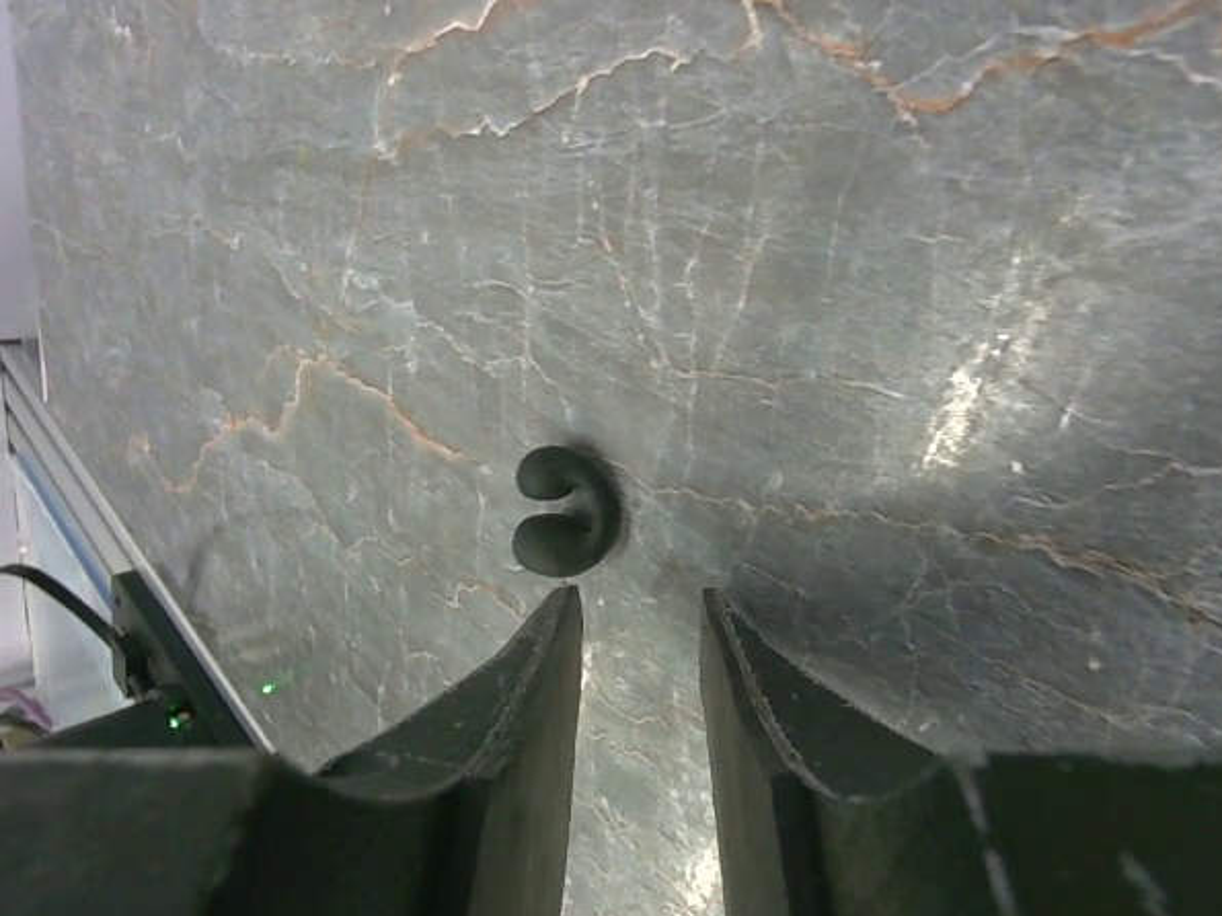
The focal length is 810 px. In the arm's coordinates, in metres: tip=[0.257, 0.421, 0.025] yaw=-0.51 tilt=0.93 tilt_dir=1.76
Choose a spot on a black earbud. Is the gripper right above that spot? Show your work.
Black earbud: pixel (559, 545)
Where the gripper would land: (683, 591)
Gap right in the picture ≈ -0.024 m
Gap up in the picture ≈ 0.007 m
Picture right, in the arm's axes = (cos(yaw), sin(yaw)) = (cos(-0.51), sin(-0.51)) = (0.873, -0.488)
Picture up, in the arm's axes = (-sin(yaw), cos(yaw)) = (0.488, 0.873)
Move = gap right · picture right + gap up · picture up = -0.024 · (0.873, -0.488) + 0.007 · (0.488, 0.873) = (-0.018, 0.018) m
Goal = tip + move = (0.257, 0.421) + (-0.018, 0.018) = (0.239, 0.439) m
Distance to move = √((-0.018)² + 0.018²) = 0.025 m
Lined up (within 0.02 m)? 0.025 ≥ 0.02, so no
